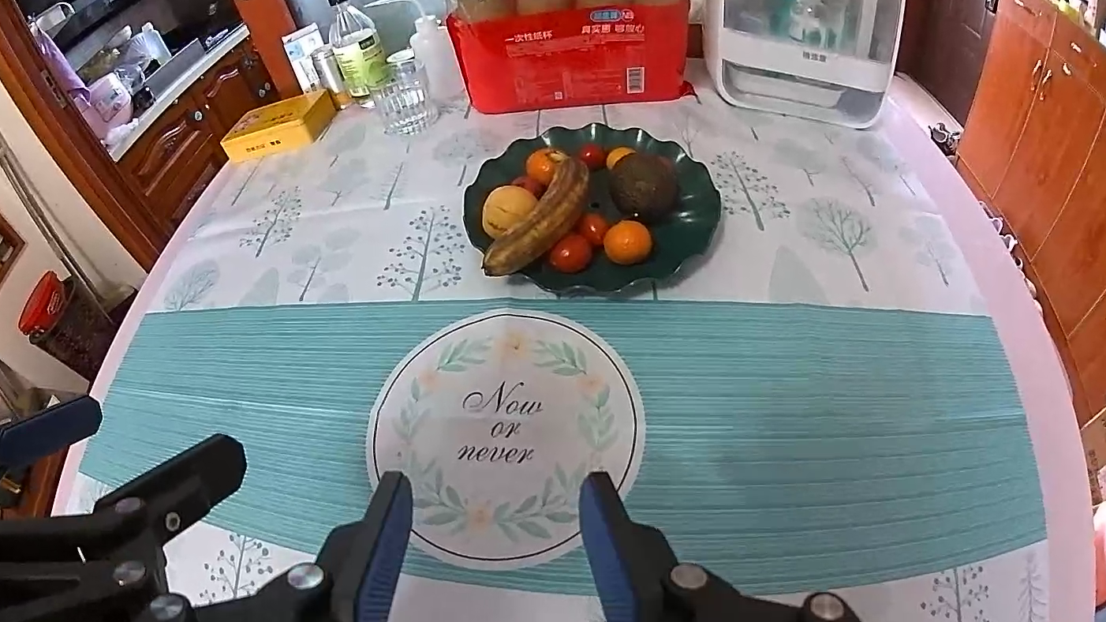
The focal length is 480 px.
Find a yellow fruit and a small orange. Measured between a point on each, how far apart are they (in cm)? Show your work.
Yellow fruit: pixel (508, 205), depth ≈ 39.4 cm
Small orange: pixel (626, 244), depth ≈ 36.8 cm
Gap across the image ≈ 10.1 cm
Depth gap = 39.4 - 36.8 = 2.6 cm
Straight-line distance = √(gap across the image² + depth gap²) = √(10.1² + 2.6²) = 10.4 cm
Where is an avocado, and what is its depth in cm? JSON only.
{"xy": [644, 180], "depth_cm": 37.4}
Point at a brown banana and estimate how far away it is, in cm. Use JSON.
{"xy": [556, 212], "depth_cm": 37.0}
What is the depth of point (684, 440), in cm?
31.1
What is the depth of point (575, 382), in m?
0.352
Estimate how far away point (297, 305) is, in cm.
45.5
